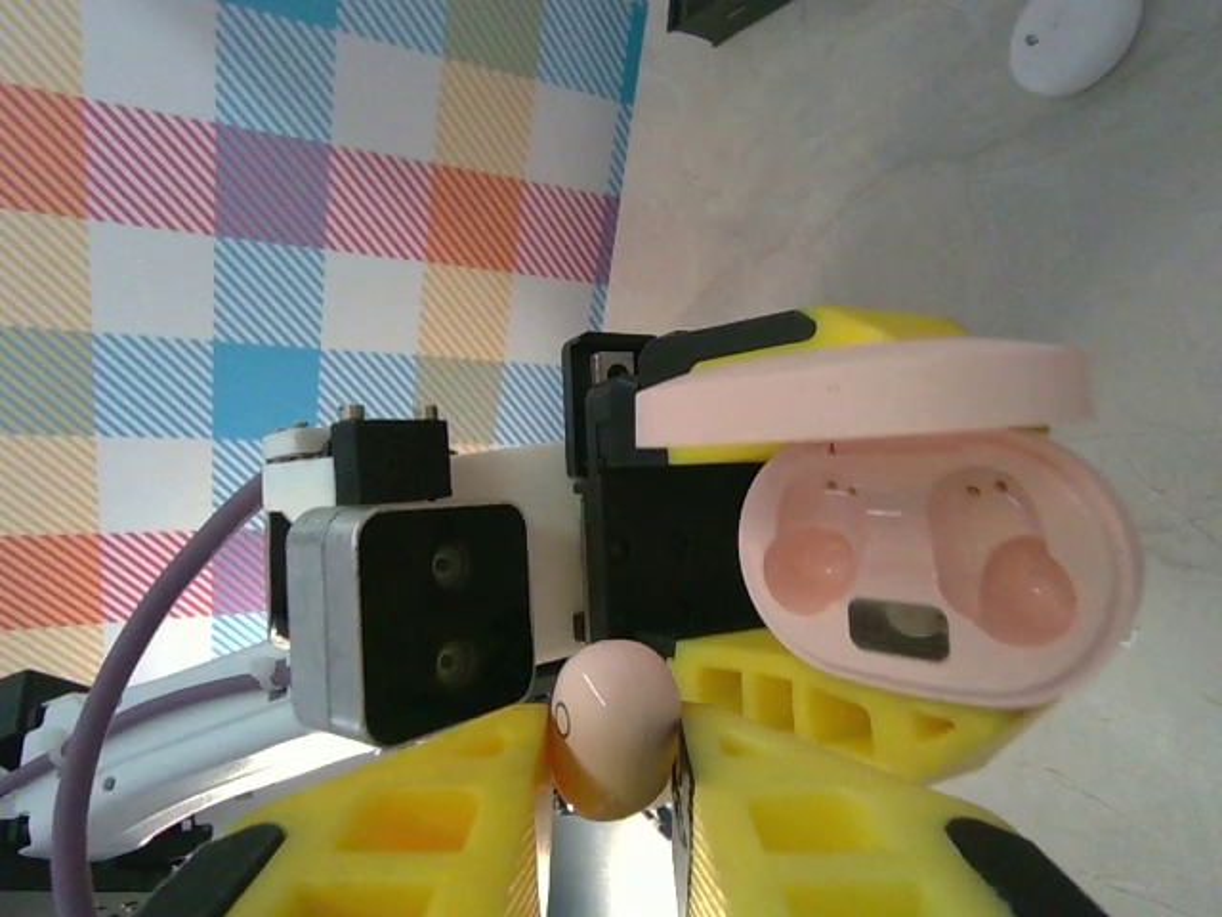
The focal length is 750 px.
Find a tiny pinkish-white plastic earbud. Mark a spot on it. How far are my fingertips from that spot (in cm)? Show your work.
Where the fingertips would meet: at (614, 744), depth ≈ 9.3 cm
Tiny pinkish-white plastic earbud: at (613, 725), depth ≈ 8.1 cm
Forward = object depth - fingertip depth = 8.1 - 9.3 = -1.2 cm
Right of the fingertips ≈ 0.0 cm
Down from the fingertips ≈ -0.6 cm
Distance = √(forward² + right² + down²) = √((-1.2)² + 0.0² + (-0.6)²) = 1.3 cm
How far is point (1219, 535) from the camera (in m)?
0.272
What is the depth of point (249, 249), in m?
0.628
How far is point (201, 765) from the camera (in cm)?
30.0
